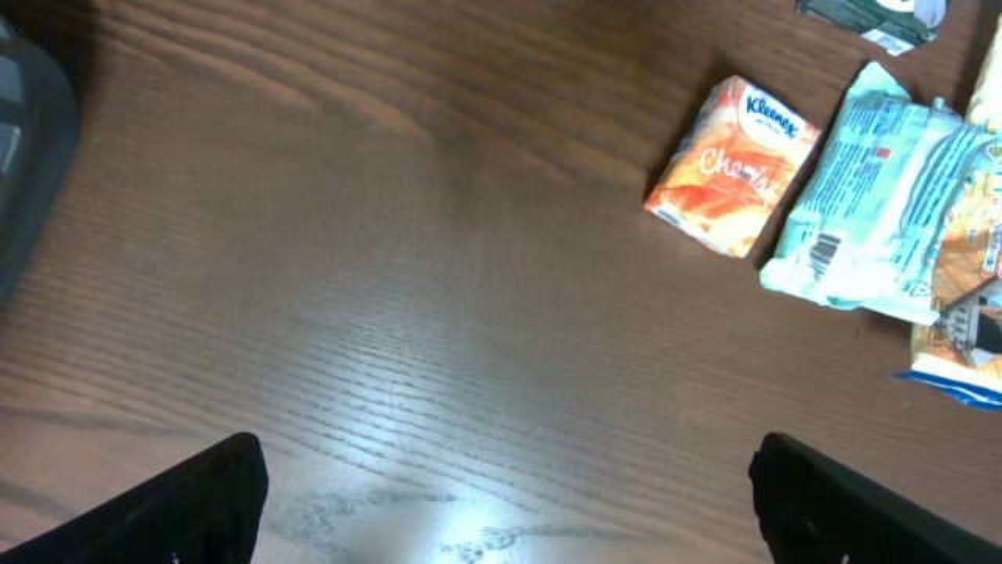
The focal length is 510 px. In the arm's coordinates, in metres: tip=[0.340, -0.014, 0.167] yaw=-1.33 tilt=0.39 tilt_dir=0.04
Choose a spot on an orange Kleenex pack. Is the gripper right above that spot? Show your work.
Orange Kleenex pack: at (749, 141)
Spot straight below the gripper: (475, 323)
Offset right in the image ~ 0.129 m
Offset up in the image ~ 0.092 m
Image right, in the arm's axes = (cos(yaw), sin(yaw)) = (cos(-1.33), sin(-1.33)) = (0.238, -0.971)
Image up, in the arm's axes = (-sin(yaw), cos(yaw)) = (0.971, 0.238)
Move = offset right * image right + offset up * image up = 0.129 * (0.238, -0.971) + 0.092 * (0.971, 0.238) = (0.120, -0.103) m
Goal = tip + move = (0.340, -0.014) + (0.120, -0.103) = (0.460, -0.117) m
Distance to move = sqrt(0.120**2 + (-0.103)**2) = 0.158 m
Lined up (within 0.02 m)? 0.158 >= 0.02, so no
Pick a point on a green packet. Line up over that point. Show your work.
Green packet: at (896, 32)
Spot straight below the gripper: (475, 323)
Offset right in the image ~ 0.211 m
Offset up in the image ~ 0.151 m
Image right, in the arm's axes = (cos(yaw), sin(yaw)) = (cos(-1.33), sin(-1.33)) = (0.238, -0.971)
Image up, in the arm's axes = (-sin(yaw), cos(yaw)) = (0.971, 0.238)
Move = offset right * image right + offset up * image up = 0.211 * (0.238, -0.971) + 0.151 * (0.971, 0.238) = (0.197, -0.169) m
Goal = tip + move = (0.340, -0.014) + (0.197, -0.169) = (0.537, -0.183) m
Distance to move = sqrt(0.197**2 + (-0.169)**2) = 0.260 m
Lined up already (within 0.02 m)? 0.260 >= 0.02, so no
